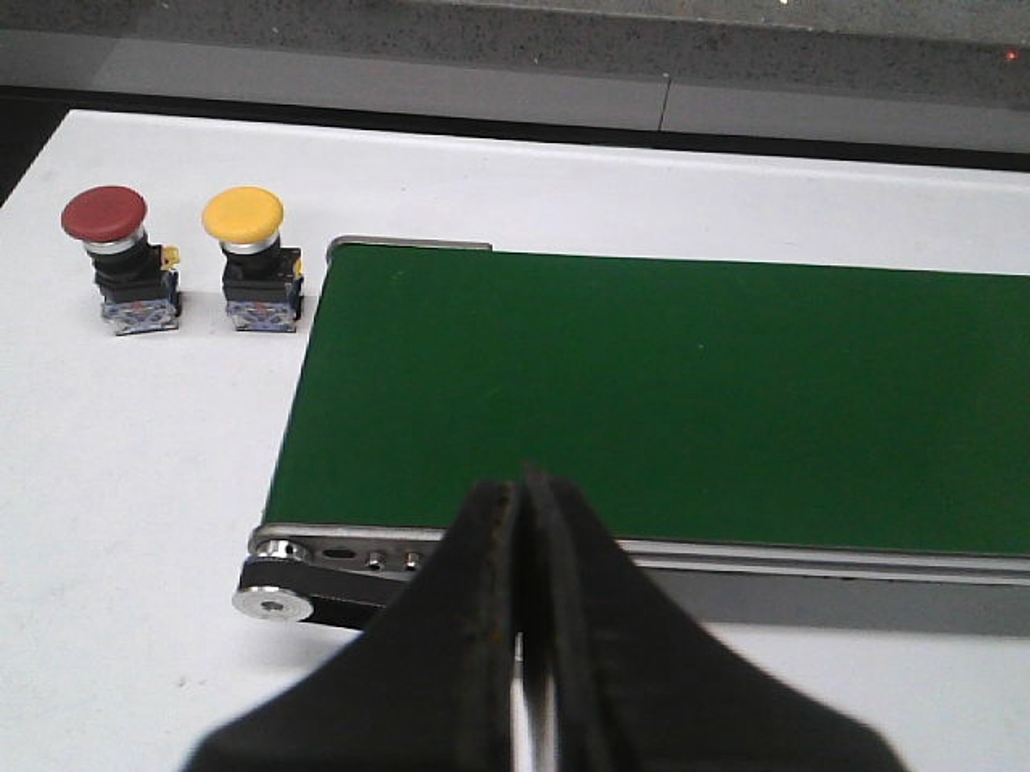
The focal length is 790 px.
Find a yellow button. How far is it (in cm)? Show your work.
Location: (242, 216)
Edges: (203, 215), (282, 215)
Span in the image = 282 - 203 = 79 px
Physical span ≈ 3.7 cm
Depth = focal length · physical span / span in the image = 790 · 3.7 / 79 = 37.0 cm
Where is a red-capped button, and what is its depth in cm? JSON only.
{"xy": [108, 213], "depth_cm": 37.9}
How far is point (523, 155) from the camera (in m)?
0.545
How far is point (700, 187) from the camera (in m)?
0.531
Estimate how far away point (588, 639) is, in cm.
7.1
